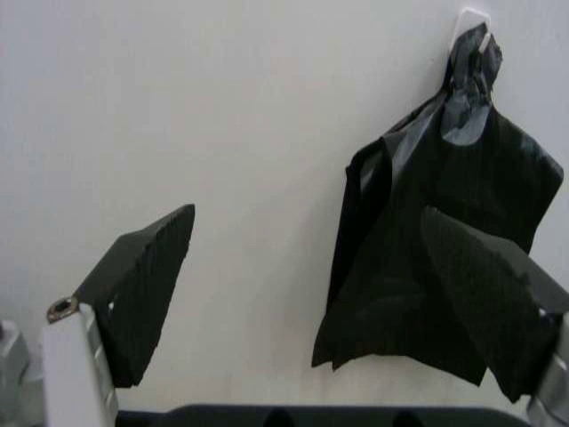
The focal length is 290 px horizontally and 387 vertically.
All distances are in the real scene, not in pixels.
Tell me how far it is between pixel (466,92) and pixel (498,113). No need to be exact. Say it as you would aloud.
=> six centimetres
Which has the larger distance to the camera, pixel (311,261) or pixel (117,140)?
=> pixel (311,261)
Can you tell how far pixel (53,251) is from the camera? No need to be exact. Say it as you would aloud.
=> forty-five centimetres
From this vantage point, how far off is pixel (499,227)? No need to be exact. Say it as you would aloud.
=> forty-four centimetres
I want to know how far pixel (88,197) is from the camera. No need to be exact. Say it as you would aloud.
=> forty-three centimetres
